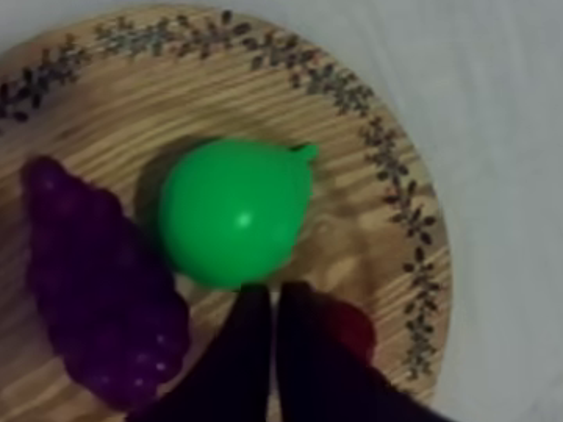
Looking at this photo, what's the depth of the bright green toy pear located at [233, 210]? A rough figure will do. Use a full sentence.
Answer: The z-distance from the camera to the bright green toy pear located at [233, 210] is 269 mm.
I'm checking: point [538, 257] further than 900 mm from the camera? True or false?
Answer: False
More than 720 mm between the camera and point [257, 128]? True or false?
Answer: False
